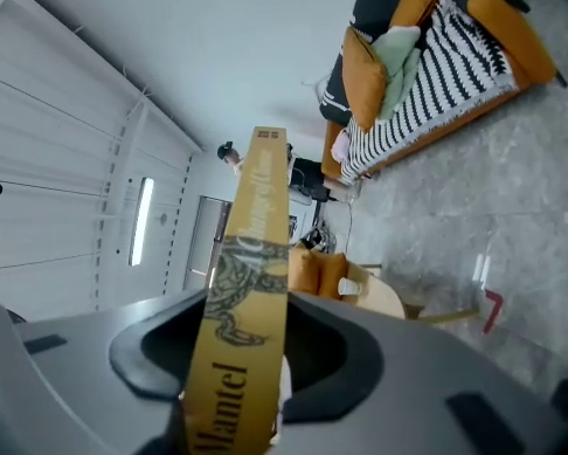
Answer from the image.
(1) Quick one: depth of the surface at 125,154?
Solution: 1.471 m
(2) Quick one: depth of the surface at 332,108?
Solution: 1.494 m
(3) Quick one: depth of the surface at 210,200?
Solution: 3.859 m
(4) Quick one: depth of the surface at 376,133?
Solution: 0.994 m
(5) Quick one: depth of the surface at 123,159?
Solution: 1.470 m
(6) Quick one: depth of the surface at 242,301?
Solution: 0.077 m
